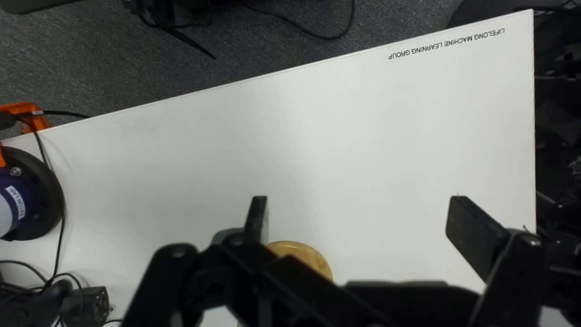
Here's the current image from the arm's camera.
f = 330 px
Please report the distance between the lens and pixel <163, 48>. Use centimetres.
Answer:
Close to 124.5 centimetres.
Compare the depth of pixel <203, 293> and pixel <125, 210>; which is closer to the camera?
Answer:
Pixel <203, 293> is the nearer one.
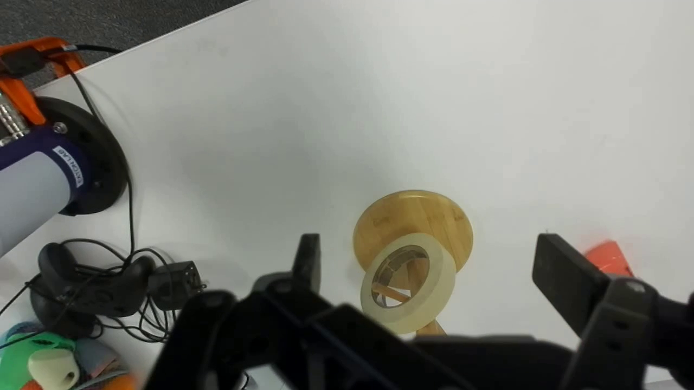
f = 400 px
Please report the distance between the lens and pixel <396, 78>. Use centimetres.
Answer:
Close to 44.9 centimetres.
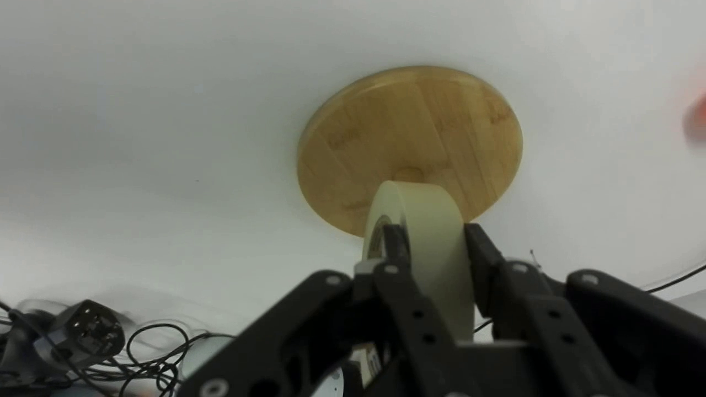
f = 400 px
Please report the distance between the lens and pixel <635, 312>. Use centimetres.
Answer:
Close to 10.4 centimetres.
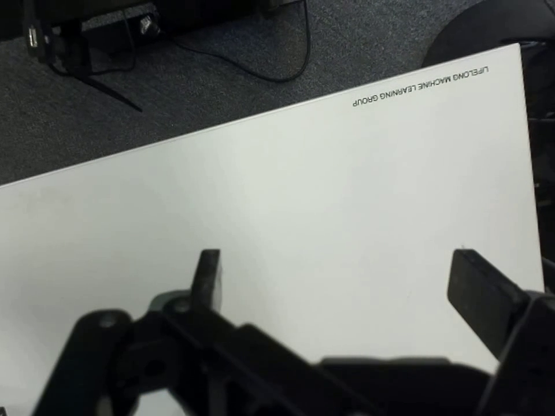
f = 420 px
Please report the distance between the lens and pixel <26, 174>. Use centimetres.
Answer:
Close to 128.8 centimetres.
